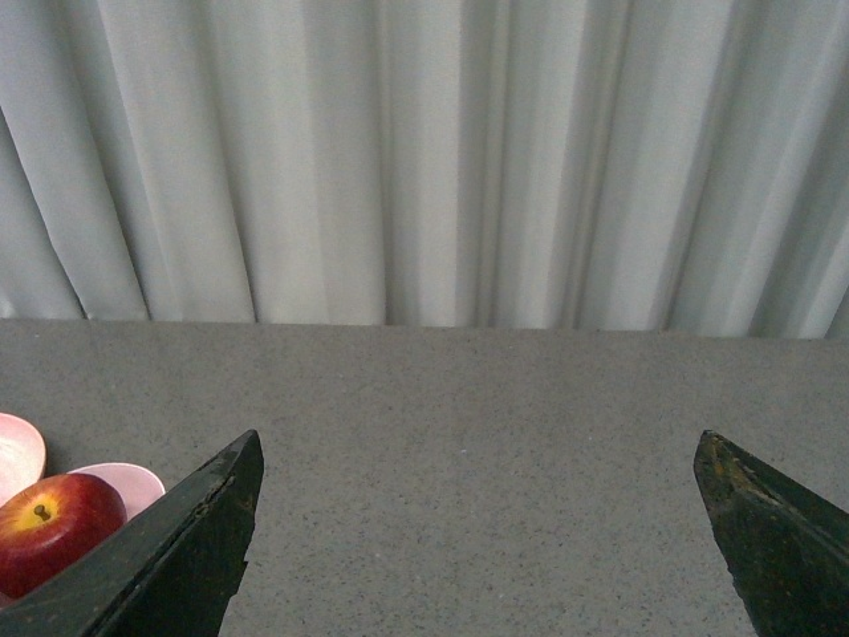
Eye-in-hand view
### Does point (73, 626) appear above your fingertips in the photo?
No.

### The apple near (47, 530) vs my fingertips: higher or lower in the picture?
Lower.

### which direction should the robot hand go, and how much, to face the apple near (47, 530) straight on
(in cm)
Left: 23.9 centimetres / down: 19.9 centimetres.

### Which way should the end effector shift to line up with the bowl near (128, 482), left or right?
Left.

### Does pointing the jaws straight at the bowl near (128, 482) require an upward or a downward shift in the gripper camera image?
Down.

